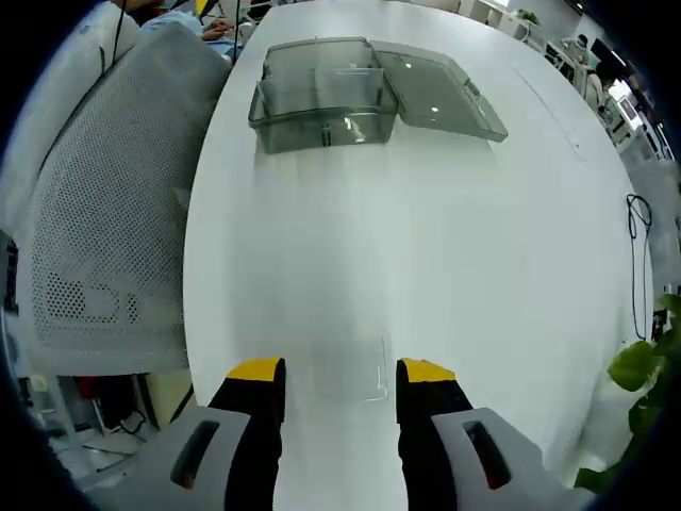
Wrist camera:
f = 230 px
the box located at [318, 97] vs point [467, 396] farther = box located at [318, 97]
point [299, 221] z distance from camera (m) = 0.163
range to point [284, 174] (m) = 0.173
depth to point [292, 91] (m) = 0.198
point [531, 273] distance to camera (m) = 0.150
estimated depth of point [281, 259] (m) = 0.157
